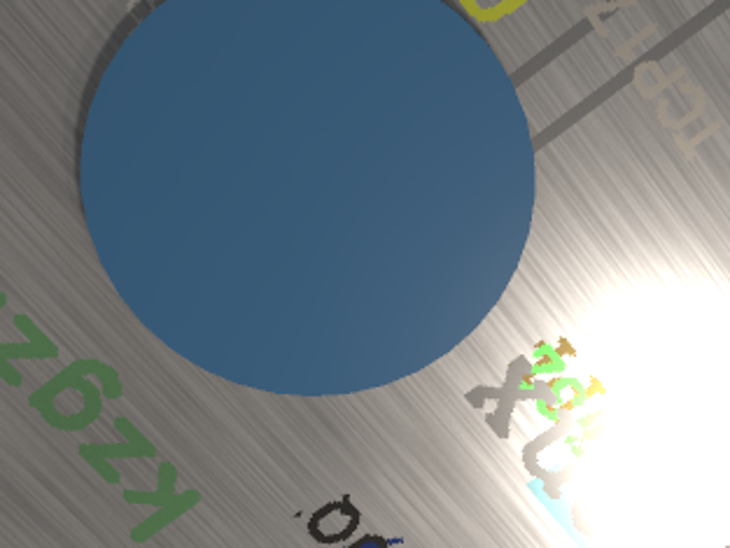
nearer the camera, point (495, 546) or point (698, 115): point (698, 115)
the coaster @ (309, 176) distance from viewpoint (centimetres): 25.2
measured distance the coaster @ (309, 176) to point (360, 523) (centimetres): 9.3
